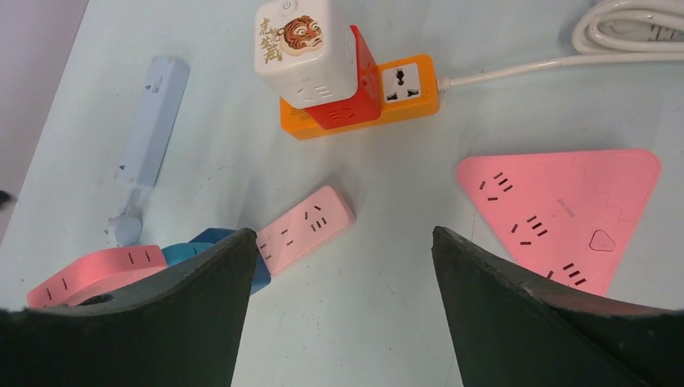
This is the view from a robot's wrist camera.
1. Does aligning the hand with the adaptor at (305, 42) involve moving right?
A: No
B: Yes
A
2. Estimate the left/right move needed to align the gripper with the pink triangular socket block at (561, 201).
A: right by 162 millimeters
B: left by 162 millimeters
A
3. Would moving the gripper 82 millimeters in its pointing direction leave it still before the adaptor at (305, 42)?
A: No
B: Yes
B
